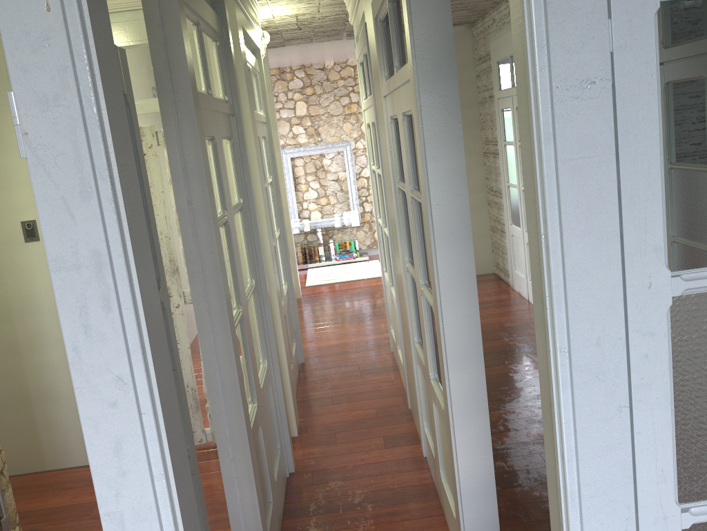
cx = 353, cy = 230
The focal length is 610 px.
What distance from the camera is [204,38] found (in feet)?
11.8

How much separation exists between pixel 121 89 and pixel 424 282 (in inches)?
77.4

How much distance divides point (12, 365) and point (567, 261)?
12.8ft

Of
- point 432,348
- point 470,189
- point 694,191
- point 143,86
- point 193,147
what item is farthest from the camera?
point 470,189

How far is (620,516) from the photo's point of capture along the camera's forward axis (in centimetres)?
107

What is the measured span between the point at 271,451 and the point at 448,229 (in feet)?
5.53

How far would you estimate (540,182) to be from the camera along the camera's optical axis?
3.30 ft

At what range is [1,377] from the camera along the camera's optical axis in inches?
153

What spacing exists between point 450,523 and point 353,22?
3.70 metres

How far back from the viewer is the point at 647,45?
96 centimetres

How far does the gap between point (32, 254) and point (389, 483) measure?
255cm

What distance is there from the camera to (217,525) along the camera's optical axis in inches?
125

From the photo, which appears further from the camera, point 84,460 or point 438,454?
point 84,460

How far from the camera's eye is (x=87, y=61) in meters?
0.93

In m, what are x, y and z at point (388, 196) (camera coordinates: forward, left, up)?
(3.84, -0.22, 0.22)

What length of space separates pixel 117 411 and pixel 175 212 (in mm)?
2940

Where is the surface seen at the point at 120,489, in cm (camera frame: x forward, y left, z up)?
(102, 39, -43)

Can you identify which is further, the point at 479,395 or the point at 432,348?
the point at 432,348

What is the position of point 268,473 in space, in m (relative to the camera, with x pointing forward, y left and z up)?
(2.92, 0.40, -1.16)

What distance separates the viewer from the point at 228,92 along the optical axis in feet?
10.4

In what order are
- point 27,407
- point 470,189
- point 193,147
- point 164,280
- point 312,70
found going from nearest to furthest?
point 164,280 → point 193,147 → point 27,407 → point 470,189 → point 312,70

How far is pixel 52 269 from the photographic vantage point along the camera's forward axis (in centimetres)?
96

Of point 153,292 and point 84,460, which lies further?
point 84,460
